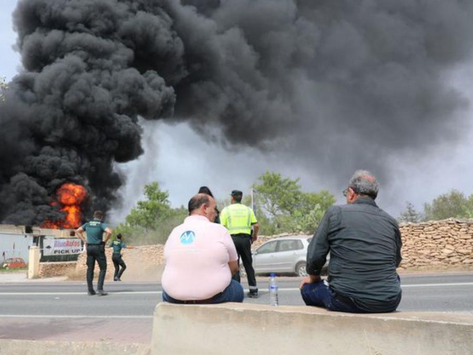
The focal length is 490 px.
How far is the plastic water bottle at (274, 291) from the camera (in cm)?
439.1
